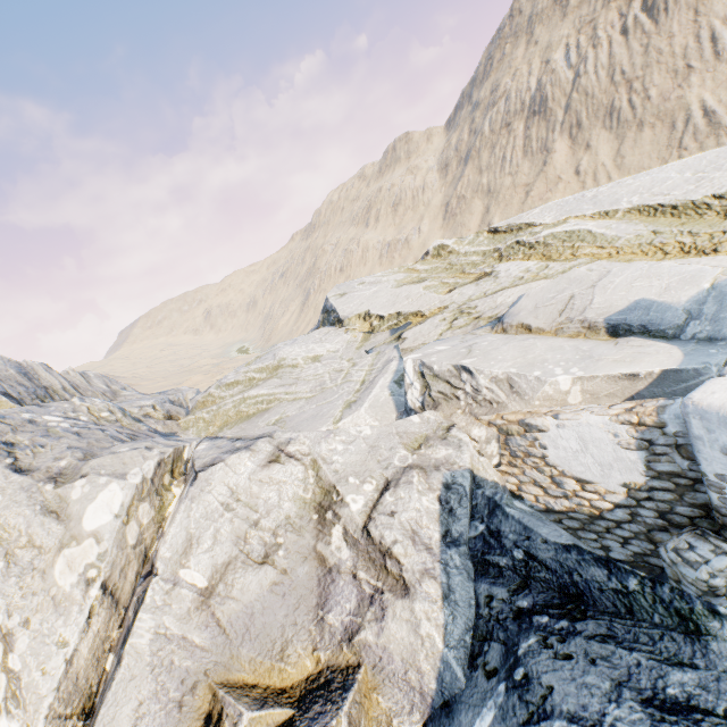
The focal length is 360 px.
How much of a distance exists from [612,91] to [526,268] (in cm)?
4587

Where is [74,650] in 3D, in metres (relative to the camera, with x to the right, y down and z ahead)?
(-3.94, 3.91, 4.95)

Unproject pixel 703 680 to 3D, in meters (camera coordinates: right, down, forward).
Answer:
(3.10, 2.89, 3.31)

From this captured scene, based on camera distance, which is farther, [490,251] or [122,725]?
[490,251]

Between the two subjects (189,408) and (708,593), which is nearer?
(708,593)

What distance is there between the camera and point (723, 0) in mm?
35094

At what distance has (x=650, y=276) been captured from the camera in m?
8.10

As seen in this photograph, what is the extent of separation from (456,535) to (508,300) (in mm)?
8484

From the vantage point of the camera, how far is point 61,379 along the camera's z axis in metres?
19.2

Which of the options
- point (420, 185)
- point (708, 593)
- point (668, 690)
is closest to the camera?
point (668, 690)

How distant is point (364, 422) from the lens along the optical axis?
947cm

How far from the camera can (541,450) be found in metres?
6.43

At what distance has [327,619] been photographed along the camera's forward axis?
527cm

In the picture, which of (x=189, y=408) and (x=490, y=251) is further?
(x=189, y=408)

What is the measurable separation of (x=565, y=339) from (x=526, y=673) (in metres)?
6.17

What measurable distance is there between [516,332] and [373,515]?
5972 mm

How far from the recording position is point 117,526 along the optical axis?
232 inches

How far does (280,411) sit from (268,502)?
20.0ft

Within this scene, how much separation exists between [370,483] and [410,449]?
1.04 meters

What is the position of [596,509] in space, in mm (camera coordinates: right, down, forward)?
(4004, 2503, 6234)

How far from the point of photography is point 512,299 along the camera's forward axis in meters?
11.7

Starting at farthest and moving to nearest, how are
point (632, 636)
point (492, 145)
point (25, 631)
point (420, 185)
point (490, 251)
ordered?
1. point (420, 185)
2. point (492, 145)
3. point (490, 251)
4. point (25, 631)
5. point (632, 636)

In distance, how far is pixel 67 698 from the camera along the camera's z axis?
495cm
